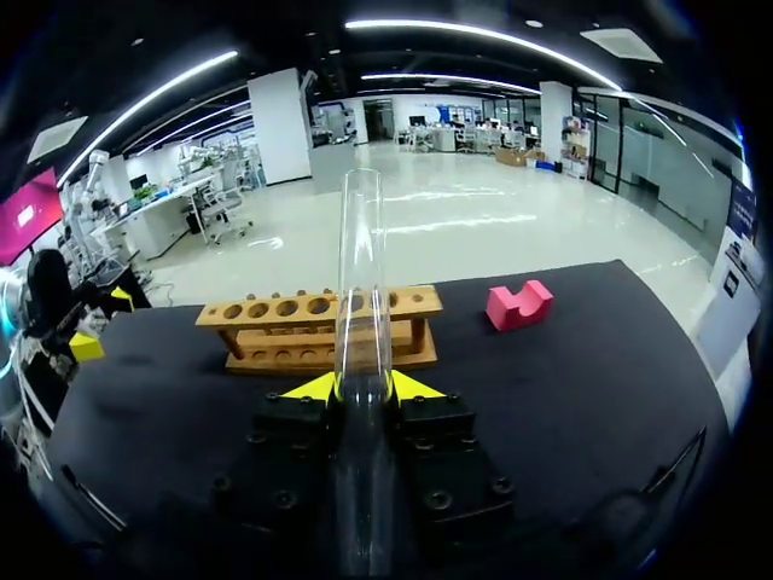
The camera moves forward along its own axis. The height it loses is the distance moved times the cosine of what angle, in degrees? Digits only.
53
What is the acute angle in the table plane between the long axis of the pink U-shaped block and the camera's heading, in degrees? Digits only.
83
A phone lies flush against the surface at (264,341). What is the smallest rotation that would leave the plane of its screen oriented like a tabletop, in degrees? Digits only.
5
